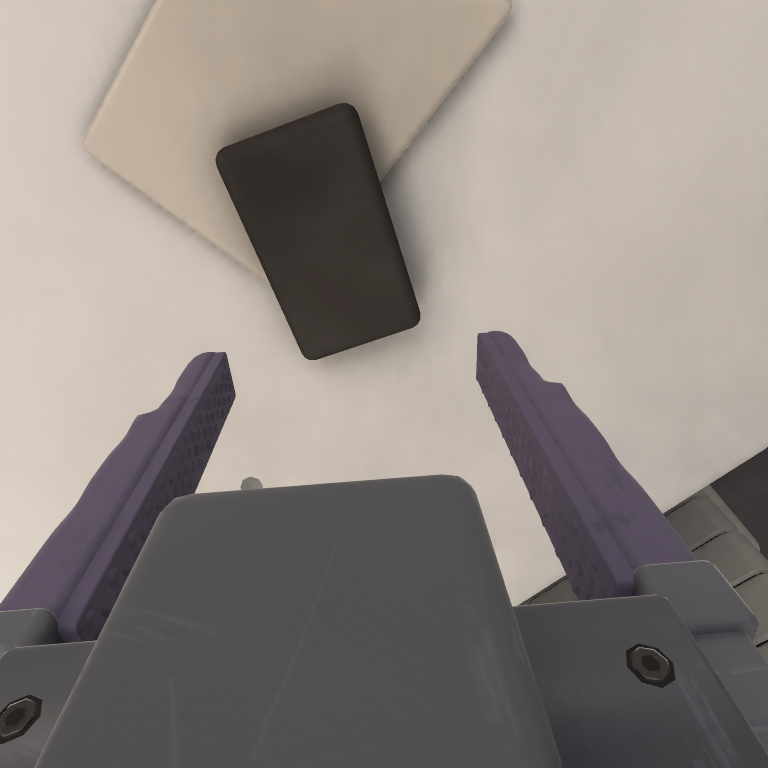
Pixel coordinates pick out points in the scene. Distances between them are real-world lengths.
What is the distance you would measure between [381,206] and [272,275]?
0.157 feet

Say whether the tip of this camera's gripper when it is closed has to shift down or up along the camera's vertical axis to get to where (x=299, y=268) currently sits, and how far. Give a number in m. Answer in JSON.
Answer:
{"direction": "up", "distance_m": 0.037}

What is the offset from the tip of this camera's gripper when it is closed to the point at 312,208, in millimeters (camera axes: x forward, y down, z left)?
(11, -56, 16)

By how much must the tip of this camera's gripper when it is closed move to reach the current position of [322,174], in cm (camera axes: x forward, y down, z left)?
(0.6, -6.6, 1.1)

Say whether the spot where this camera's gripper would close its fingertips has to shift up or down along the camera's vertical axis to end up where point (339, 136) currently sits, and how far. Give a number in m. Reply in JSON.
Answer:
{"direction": "up", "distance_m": 0.076}

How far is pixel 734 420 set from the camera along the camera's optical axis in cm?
25.5

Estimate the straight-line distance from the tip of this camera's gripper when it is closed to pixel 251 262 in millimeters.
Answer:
68

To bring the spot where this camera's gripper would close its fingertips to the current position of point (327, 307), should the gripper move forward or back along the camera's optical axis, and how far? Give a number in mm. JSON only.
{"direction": "forward", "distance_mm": 29}

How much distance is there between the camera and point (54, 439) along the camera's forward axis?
0.242 m

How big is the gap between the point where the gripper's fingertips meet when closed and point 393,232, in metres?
0.055

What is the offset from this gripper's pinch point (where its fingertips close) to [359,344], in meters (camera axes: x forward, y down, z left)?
(0.039, -0.010, 0.000)

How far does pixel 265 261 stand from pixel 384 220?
0.152 ft

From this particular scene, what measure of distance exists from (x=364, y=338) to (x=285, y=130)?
7.9 cm

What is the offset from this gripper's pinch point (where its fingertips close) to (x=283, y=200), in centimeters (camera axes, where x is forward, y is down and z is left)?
(0.9, -5.8, 2.5)

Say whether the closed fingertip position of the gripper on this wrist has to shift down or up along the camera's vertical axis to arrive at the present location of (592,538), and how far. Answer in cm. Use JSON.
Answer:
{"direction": "down", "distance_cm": 3.2}

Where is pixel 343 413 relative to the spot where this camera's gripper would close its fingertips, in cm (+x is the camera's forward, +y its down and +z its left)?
(7.5, 2.0, 1.0)

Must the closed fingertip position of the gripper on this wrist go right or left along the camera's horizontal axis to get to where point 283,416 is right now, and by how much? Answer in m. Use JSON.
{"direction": "left", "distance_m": 0.038}

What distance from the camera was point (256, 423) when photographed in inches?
9.57

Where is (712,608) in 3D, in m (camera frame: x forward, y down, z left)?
(0.069, 0.031, -0.045)

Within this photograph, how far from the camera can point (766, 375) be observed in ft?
0.801
